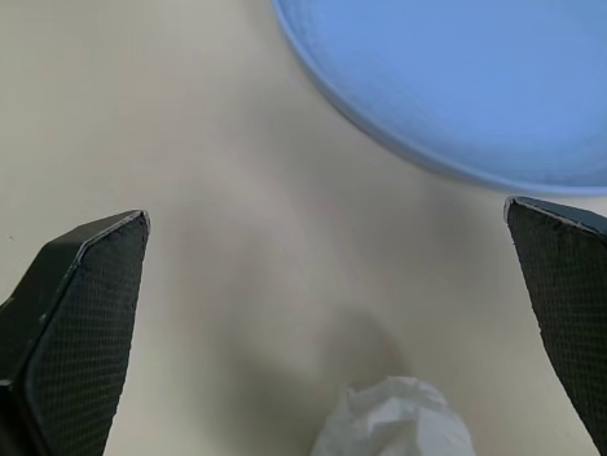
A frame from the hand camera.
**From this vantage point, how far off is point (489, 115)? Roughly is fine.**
0.20 metres

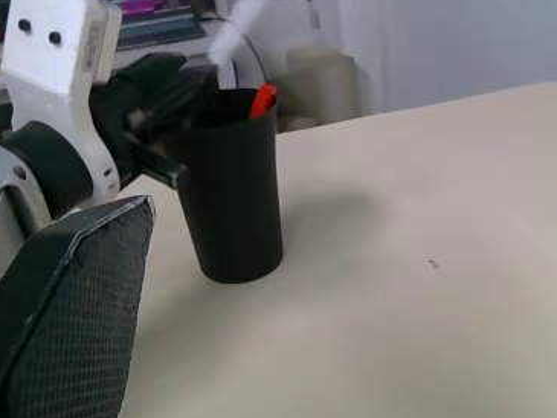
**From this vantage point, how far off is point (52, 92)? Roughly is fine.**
0.27 metres

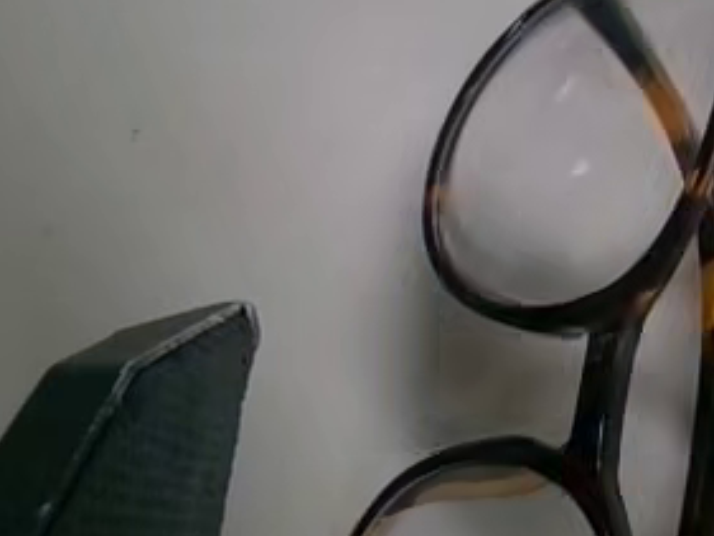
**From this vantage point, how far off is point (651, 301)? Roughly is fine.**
0.12 metres

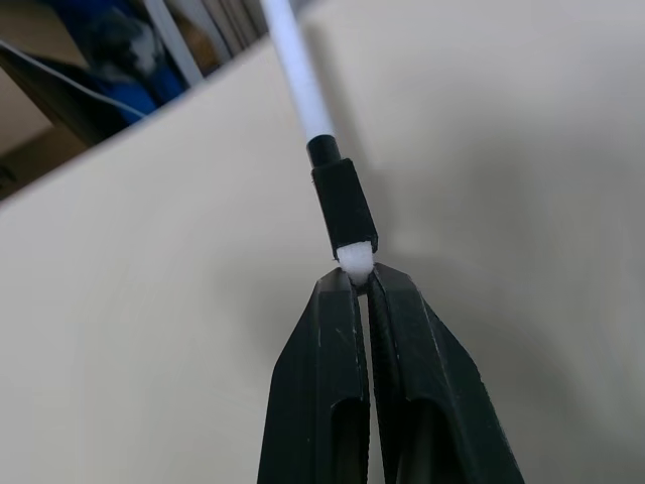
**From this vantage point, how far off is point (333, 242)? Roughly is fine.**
0.09 metres

